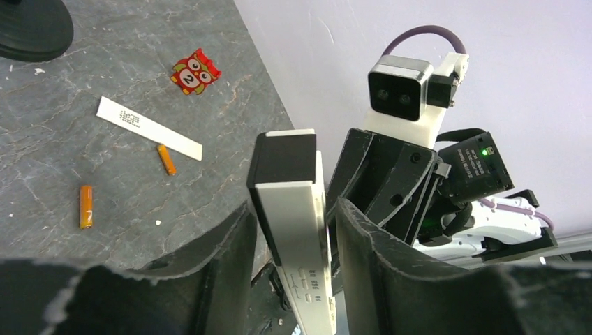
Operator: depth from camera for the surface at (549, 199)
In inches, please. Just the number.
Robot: 26
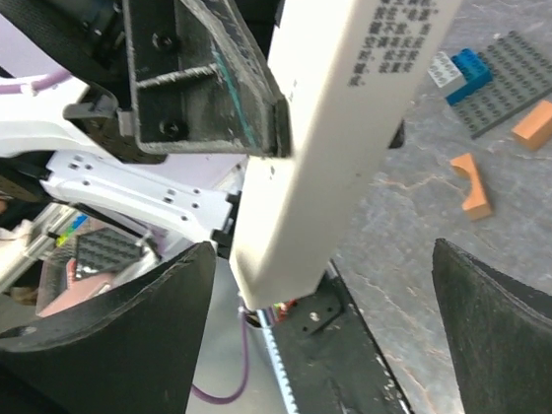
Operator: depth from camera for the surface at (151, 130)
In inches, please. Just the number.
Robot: 6
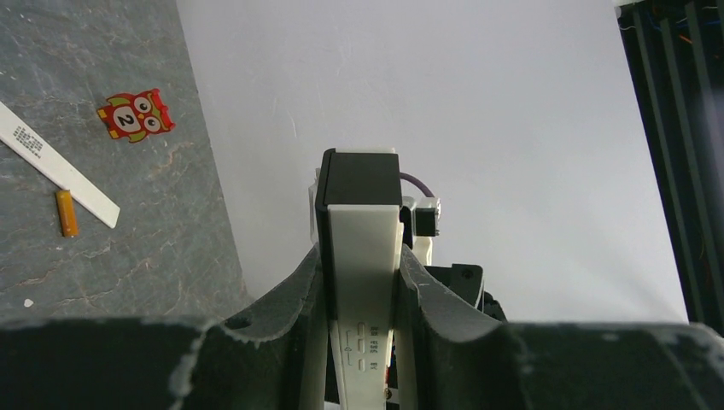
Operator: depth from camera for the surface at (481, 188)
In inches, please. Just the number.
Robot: 32
